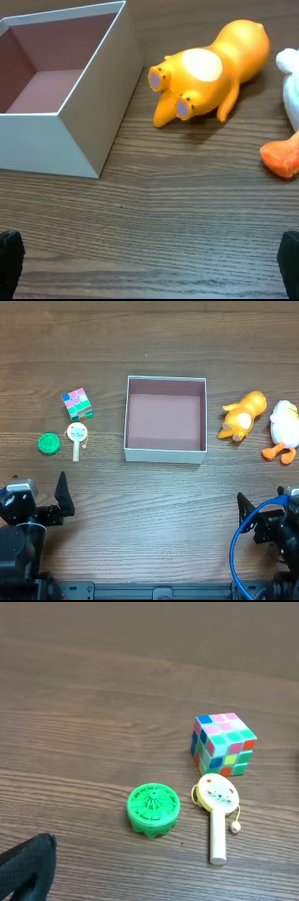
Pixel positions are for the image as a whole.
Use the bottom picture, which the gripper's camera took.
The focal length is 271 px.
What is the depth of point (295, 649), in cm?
55.9
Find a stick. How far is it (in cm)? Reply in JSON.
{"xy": [218, 809], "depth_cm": 27.8}
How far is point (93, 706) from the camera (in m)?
0.418
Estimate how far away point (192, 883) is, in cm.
23.3
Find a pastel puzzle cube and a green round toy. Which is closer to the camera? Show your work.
Pastel puzzle cube: at (223, 744), depth ≈ 29.5 cm
Green round toy: at (153, 808), depth ≈ 26.1 cm
Depths: 26.1 < 29.5
Answer: green round toy
